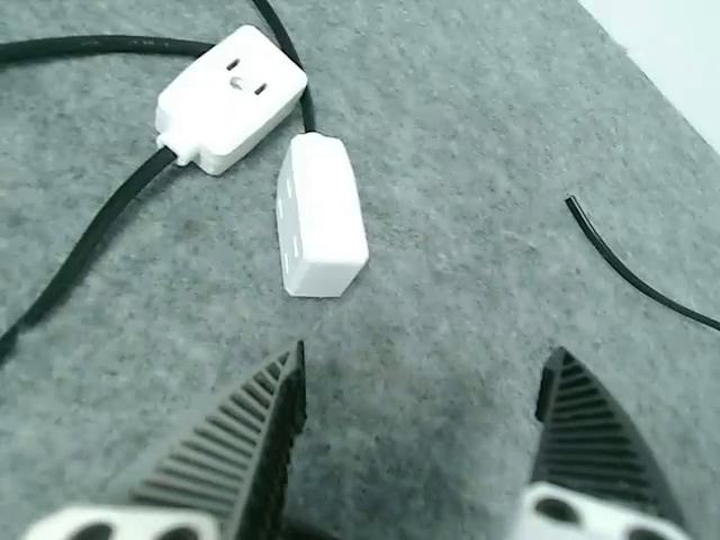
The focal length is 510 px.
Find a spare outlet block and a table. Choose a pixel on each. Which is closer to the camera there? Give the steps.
Spare outlet block: pixel (322, 219), depth ≈ 15.6 cm
Table: pixel (474, 170), depth ≈ 24.5 cm
Compare the depths: 15.6 < 24.5
Answer: spare outlet block
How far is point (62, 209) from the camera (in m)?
0.152
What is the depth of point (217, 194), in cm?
17.7
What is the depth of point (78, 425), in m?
0.134
